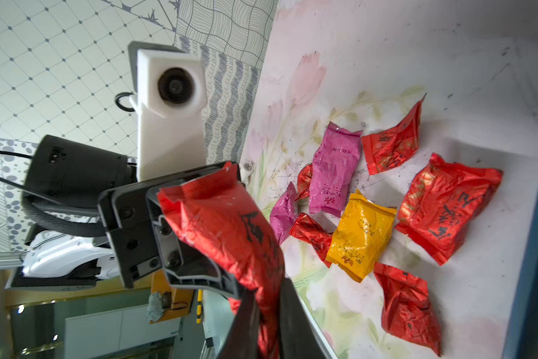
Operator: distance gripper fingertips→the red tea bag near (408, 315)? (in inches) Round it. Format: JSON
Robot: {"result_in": 8}
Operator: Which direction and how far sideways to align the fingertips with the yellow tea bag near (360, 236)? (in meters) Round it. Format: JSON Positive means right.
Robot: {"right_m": 0.12}
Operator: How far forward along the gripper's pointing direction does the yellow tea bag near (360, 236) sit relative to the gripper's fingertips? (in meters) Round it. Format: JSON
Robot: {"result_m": 0.14}
